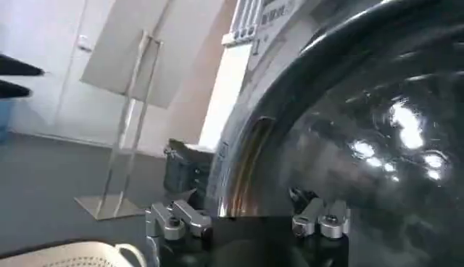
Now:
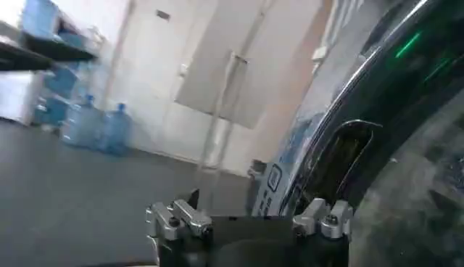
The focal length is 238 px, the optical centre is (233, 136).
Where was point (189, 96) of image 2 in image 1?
[97, 74]
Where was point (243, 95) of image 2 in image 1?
[157, 75]
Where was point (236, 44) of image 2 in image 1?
[148, 24]
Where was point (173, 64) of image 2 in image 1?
[69, 35]
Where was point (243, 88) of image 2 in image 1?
[157, 69]
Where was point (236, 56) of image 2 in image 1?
[148, 37]
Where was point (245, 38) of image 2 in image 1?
[157, 18]
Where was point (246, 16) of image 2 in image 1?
out of view
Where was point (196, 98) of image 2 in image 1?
[106, 77]
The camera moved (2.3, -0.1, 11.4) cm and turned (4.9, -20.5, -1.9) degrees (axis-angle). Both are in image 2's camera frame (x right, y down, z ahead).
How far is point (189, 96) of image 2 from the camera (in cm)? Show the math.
Match in image 1: (97, 74)
Lens distortion: small
With the camera's turn undone = (97, 74) rotated by (-4.9, 20.5, 1.9) degrees = (197, 99)
Parallax in x = 197 - 189 = 8 px, too small to triangulate
Estimated depth ≈ 132.3 cm
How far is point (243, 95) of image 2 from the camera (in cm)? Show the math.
Match in image 1: (157, 75)
Lens distortion: small
With the camera's turn undone = (157, 75) rotated by (-4.9, 20.5, 1.9) degrees = (247, 98)
Parallax in x = 247 - 243 = 4 px, too small to triangulate
Estimated depth ≈ 147.4 cm
